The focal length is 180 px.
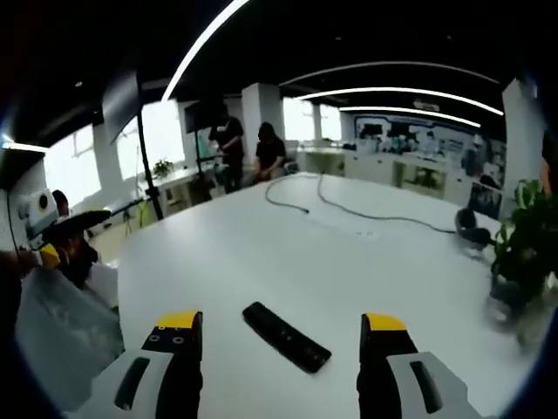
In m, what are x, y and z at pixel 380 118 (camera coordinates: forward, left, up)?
(4.307, -3.069, 3.268)

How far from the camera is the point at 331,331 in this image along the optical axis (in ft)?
0.763

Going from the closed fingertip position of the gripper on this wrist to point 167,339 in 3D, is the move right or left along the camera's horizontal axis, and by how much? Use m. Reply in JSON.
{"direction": "left", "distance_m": 0.064}

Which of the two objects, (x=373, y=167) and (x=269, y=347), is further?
(x=373, y=167)

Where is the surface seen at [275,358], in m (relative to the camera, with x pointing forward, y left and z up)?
(0.202, 0.006, -0.179)

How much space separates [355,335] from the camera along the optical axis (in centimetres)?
21.7

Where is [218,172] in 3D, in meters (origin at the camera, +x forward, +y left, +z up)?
(2.100, 0.751, 0.647)

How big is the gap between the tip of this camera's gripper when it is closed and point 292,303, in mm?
181

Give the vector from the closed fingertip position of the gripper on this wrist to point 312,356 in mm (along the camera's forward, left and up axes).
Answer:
(60, -30, -110)

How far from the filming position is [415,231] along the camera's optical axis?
44.1cm

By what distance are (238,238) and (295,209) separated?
0.250m

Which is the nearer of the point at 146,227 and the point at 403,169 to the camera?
the point at 146,227

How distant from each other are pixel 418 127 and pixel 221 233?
571.2cm

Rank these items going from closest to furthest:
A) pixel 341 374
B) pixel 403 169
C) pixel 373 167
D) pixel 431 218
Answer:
1. pixel 341 374
2. pixel 431 218
3. pixel 373 167
4. pixel 403 169

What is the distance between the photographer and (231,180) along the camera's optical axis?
2.262 m

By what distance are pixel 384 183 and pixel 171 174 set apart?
3138mm

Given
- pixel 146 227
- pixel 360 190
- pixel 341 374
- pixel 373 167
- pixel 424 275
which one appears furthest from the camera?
pixel 373 167

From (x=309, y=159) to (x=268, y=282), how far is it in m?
2.986

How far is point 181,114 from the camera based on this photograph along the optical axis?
3263 mm

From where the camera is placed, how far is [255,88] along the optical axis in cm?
302.0

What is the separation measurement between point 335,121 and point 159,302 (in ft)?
22.251

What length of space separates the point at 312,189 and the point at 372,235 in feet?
1.518

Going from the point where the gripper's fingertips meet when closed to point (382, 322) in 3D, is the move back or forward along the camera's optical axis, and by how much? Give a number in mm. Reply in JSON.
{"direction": "back", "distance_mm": 45}

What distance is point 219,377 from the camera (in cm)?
17.2

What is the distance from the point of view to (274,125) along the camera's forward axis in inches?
142.54

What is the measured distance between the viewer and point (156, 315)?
0.261m

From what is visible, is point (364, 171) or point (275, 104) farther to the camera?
point (275, 104)
